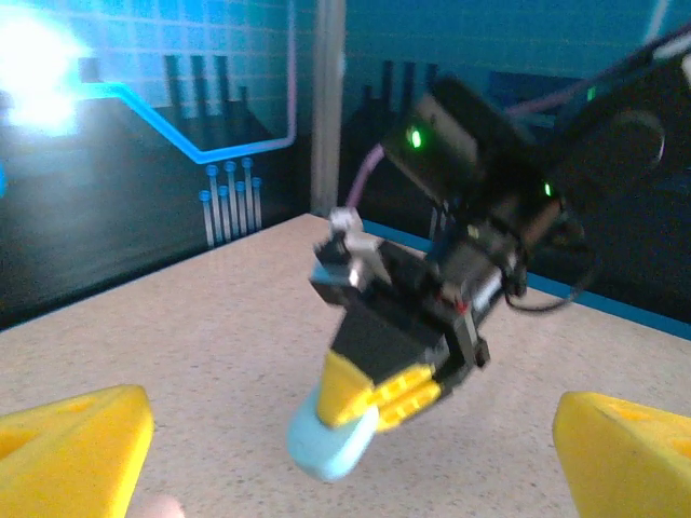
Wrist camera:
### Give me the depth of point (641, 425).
Approximately 7.0 cm

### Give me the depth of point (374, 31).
Approximately 72.9 cm

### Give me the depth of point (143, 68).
Approximately 55.2 cm

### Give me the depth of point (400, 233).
Approximately 82.7 cm

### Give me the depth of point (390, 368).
Approximately 21.8 cm

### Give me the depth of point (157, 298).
Approximately 56.4 cm

